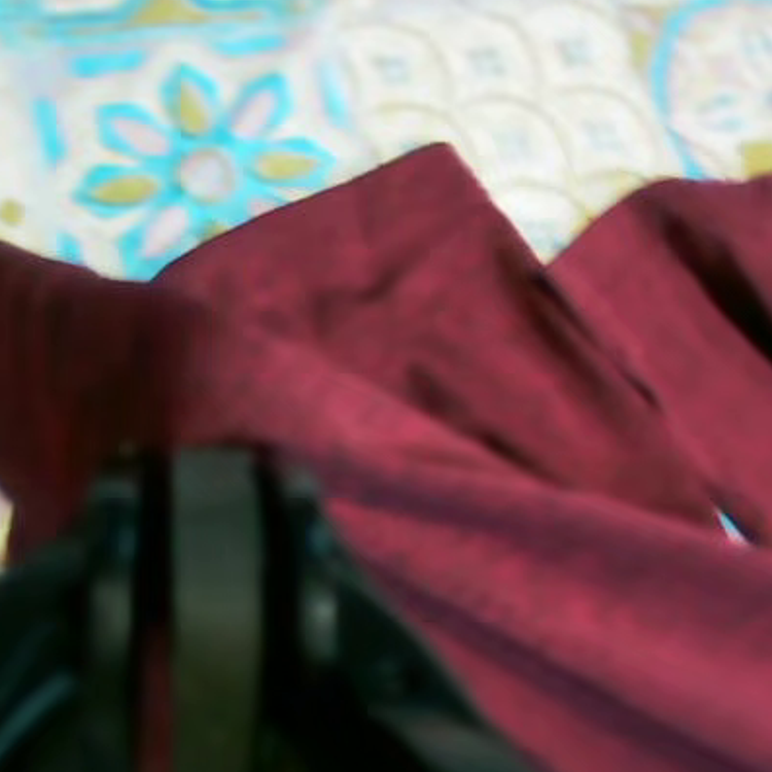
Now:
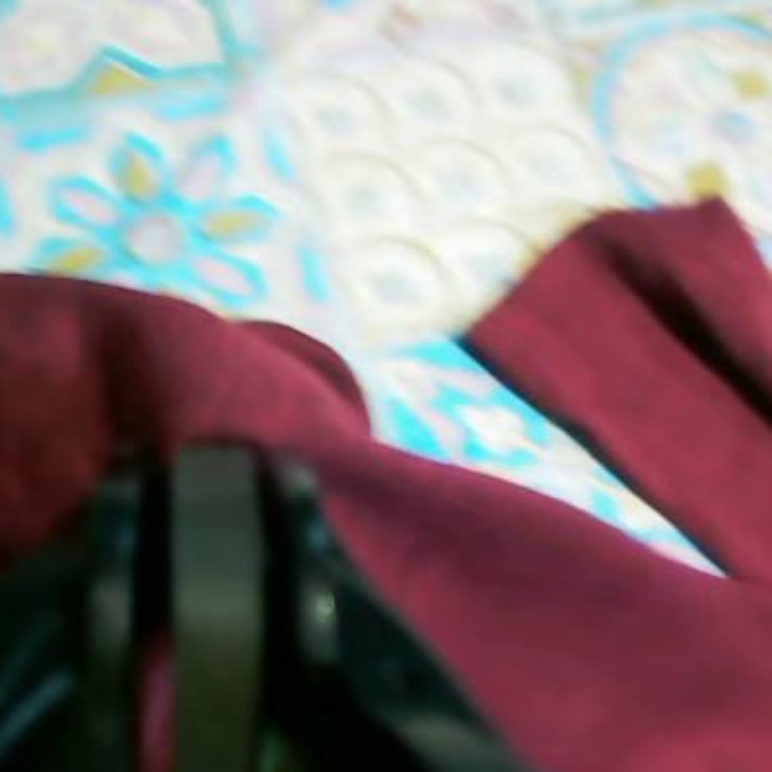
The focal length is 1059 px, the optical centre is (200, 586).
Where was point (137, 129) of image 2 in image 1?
[190, 60]
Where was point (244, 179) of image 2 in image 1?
[297, 121]
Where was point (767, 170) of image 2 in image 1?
out of view
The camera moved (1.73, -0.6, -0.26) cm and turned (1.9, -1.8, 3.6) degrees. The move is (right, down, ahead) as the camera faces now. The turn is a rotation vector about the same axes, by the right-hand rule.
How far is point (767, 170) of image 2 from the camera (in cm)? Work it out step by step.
In image 1: out of view, so can't triangulate
Estimated depth: about 31.7 cm
